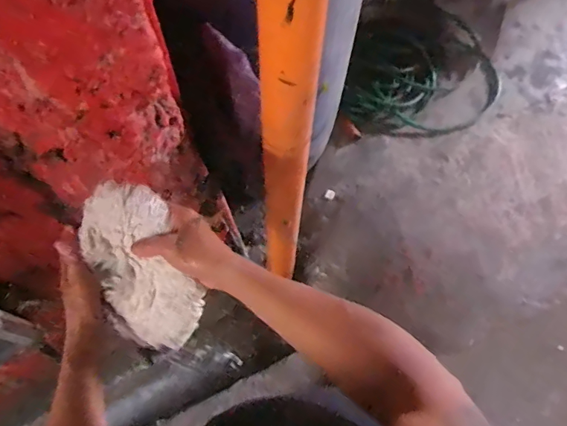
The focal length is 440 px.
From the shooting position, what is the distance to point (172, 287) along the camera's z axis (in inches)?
21.59

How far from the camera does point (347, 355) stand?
0.42 metres

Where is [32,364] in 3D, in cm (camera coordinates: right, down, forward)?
(-73.5, 44.3, 129.4)

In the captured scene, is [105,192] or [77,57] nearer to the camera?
[77,57]

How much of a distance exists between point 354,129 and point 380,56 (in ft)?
1.15

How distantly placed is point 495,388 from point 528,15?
1373 mm

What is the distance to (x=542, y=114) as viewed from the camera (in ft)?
5.13

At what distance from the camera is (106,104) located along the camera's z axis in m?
0.60

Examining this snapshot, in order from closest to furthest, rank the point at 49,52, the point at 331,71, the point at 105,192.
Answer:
the point at 49,52 → the point at 105,192 → the point at 331,71

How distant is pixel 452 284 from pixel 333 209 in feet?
1.50

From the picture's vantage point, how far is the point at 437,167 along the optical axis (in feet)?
4.92

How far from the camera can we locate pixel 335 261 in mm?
1492

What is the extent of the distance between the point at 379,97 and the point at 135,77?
1.18 m

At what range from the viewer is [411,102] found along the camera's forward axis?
5.276 feet

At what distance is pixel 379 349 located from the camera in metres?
0.40

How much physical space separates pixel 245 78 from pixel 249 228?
661mm

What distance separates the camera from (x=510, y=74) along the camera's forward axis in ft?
5.31

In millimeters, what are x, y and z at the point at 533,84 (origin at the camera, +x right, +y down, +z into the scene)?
(908, -467, 1608)

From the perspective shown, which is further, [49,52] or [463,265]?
[463,265]

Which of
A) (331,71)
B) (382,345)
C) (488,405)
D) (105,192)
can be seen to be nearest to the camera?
(382,345)

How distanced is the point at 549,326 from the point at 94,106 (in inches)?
56.25

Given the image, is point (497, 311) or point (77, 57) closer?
point (77, 57)

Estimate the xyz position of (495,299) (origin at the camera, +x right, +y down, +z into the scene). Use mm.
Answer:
(684, 279, 1423)
